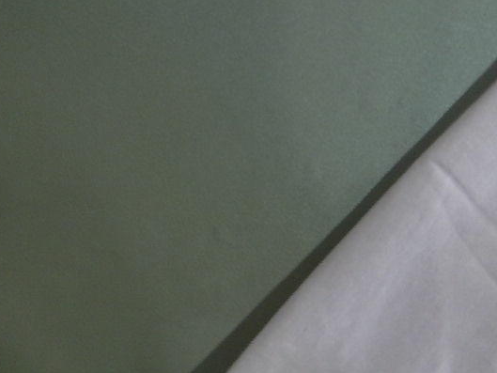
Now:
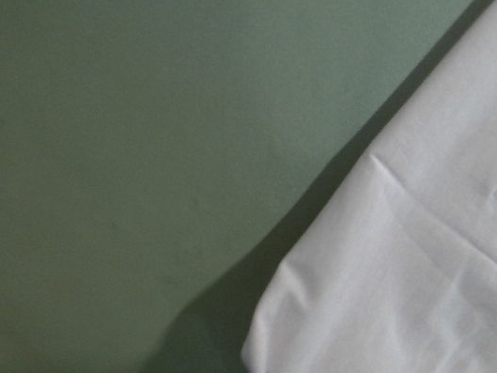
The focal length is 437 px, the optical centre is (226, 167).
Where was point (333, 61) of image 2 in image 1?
[386, 71]
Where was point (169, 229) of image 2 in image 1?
[183, 263]
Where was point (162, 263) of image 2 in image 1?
[172, 303]
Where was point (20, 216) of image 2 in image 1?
[6, 240]
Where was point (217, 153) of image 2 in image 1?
[243, 175]
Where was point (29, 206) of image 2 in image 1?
[17, 229]
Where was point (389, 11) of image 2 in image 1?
[454, 14]
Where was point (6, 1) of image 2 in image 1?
out of view
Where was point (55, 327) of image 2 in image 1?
out of view
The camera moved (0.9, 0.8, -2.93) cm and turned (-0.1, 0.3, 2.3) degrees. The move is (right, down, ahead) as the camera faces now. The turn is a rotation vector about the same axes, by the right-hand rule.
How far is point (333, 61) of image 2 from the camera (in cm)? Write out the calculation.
Match in image 1: (386, 71)
Lens distortion: small
Without the rotation = (386, 71) rotated by (0.1, -0.3, -2.3) degrees = (379, 64)
Shift in x = 379 - 333 = 46 px
Pixels from centre = 379 - 226 = 153 px
Depth = (focal length × move right - pixels from centre × move ahead) / shift = (437 × 0.9 - 153 × (-2.93)) / 46 = (393.3 - (-448.29)) / 46 = 841.59 / 46 = 18.3 cm
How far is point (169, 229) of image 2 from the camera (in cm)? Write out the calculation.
Match in image 1: (183, 263)
Lens distortion: small
Without the rotation = (183, 263) rotated by (0.1, -0.3, -2.3) degrees = (185, 264)
Shift in y = 264 - 229 = 35 px
Pixels from centre = 264 - 167 = 97 px
Depth = (focal length × move down - pixels from centre × move ahead) / shift = (437 × 0.8 - 97 × (-2.93)) / 35 = (349.6 - (-284.21)) / 35 = 633.81 / 35 = 18.1 cm
